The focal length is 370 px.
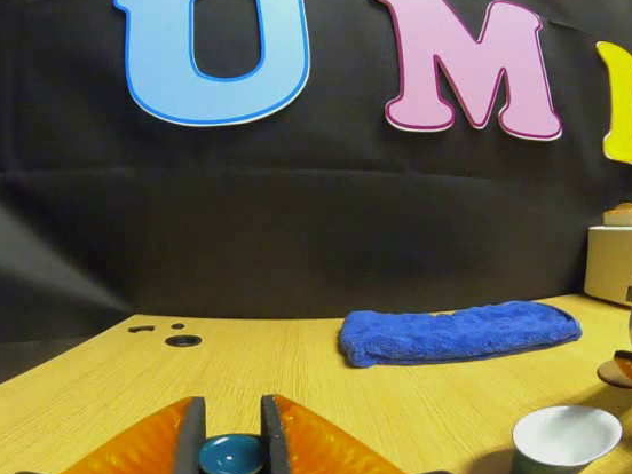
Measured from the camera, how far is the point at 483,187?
586 millimetres

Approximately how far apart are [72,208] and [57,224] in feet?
0.156

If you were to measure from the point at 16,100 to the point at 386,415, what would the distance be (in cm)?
76.2

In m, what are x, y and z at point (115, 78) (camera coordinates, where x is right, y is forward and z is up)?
(-0.307, 0.471, 0.294)

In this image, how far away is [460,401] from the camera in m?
0.316

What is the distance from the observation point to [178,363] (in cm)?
40.3

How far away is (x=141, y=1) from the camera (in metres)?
0.442

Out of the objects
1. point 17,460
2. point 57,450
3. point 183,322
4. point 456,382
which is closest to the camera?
point 17,460

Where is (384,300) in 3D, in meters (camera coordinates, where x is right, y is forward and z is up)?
(0.120, 0.617, -0.122)

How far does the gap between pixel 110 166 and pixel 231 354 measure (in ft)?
1.251

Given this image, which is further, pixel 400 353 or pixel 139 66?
pixel 139 66

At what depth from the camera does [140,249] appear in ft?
1.813

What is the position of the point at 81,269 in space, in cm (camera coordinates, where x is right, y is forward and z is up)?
(-40.6, 54.6, -6.8)

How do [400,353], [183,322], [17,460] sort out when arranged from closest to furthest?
1. [17,460]
2. [400,353]
3. [183,322]

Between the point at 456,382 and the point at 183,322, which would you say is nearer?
the point at 456,382

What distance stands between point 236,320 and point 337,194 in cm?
29.7

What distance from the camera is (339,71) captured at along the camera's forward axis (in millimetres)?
522

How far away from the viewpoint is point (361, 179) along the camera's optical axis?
56.3 centimetres

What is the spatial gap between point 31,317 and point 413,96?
31.57 inches

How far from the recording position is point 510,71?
1.755 ft

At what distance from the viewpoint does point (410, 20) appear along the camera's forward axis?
0.511 m

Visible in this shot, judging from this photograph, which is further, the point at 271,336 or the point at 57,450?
the point at 271,336

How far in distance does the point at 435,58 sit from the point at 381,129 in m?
0.179
